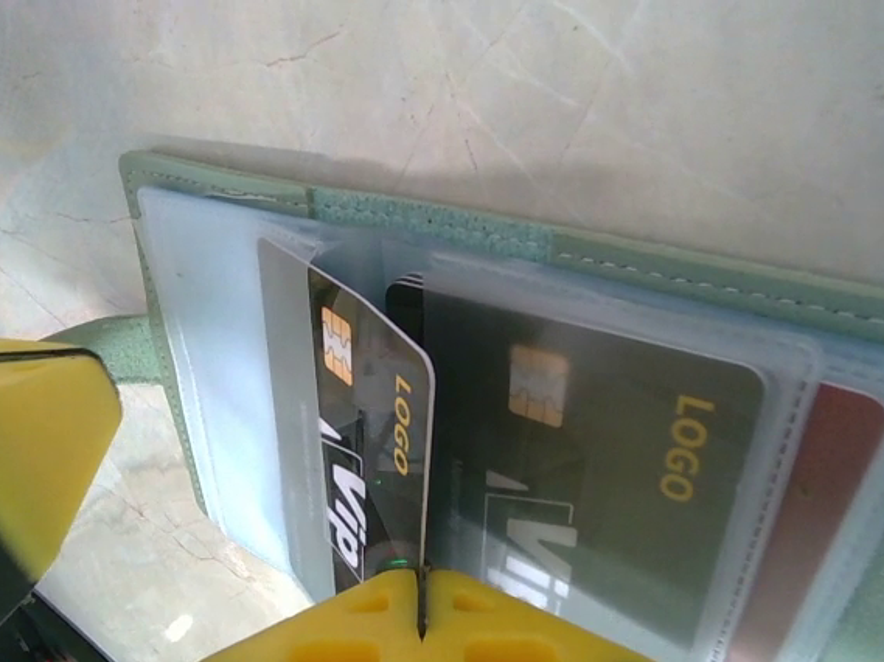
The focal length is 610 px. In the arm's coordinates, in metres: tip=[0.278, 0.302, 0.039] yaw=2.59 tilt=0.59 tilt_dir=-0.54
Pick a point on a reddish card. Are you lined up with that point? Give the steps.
Reddish card: pixel (816, 498)
Where the gripper would land: (483, 531)
Error right in the picture ~ 0.045 m
Error up in the picture ~ 0.024 m
Picture right, in the arm's axes = (cos(yaw), sin(yaw)) = (cos(2.59), sin(2.59)) = (-0.852, 0.524)
Picture up, in the arm's axes = (-sin(yaw), cos(yaw)) = (-0.524, -0.852)
Move = error right * picture right + error up * picture up = 0.045 * (-0.852, 0.524) + 0.024 * (-0.524, -0.852) = (-0.051, 0.003) m
Goal = tip + move = (0.278, 0.302) + (-0.051, 0.003) = (0.227, 0.305) m
Length of the move = sqrt((-0.051)**2 + 0.003**2) = 0.051 m
Lined up (within 0.02 m)? 0.051 >= 0.02, so no
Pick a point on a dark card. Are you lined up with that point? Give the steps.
Dark card: pixel (606, 468)
Where the gripper would land: (483, 531)
Error right in the picture ~ 0.019 m
Error up in the picture ~ 0.021 m
Picture right, in the arm's axes = (cos(yaw), sin(yaw)) = (cos(2.59), sin(2.59)) = (-0.852, 0.524)
Picture up, in the arm's axes = (-sin(yaw), cos(yaw)) = (-0.524, -0.852)
Move = error right * picture right + error up * picture up = 0.019 * (-0.852, 0.524) + 0.021 * (-0.524, -0.852) = (-0.027, -0.008) m
Goal = tip + move = (0.278, 0.302) + (-0.027, -0.008) = (0.251, 0.294) m
Length of the move = sqrt((-0.027)**2 + (-0.008)**2) = 0.028 m
Lined up (within 0.02 m)? 0.028 >= 0.02, so no
